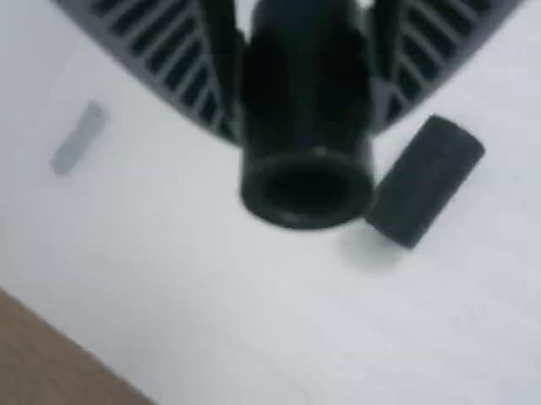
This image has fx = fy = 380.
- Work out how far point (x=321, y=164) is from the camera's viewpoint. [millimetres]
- 80 millimetres
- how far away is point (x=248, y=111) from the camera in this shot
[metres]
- 0.092 metres
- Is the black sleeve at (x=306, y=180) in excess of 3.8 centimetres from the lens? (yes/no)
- Yes
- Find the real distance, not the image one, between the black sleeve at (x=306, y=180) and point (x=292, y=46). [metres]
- 0.032 metres
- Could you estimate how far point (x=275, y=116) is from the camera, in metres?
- 0.086 metres
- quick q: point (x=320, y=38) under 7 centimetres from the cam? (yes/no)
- No
